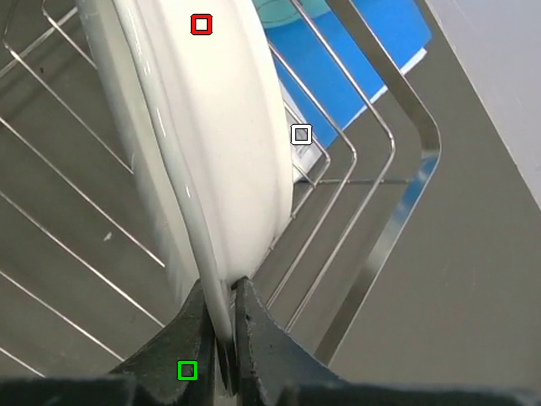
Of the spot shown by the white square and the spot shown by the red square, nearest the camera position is the spot shown by the red square.
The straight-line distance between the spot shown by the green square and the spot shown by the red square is 8.4 cm.
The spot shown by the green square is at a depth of 7.7 cm.
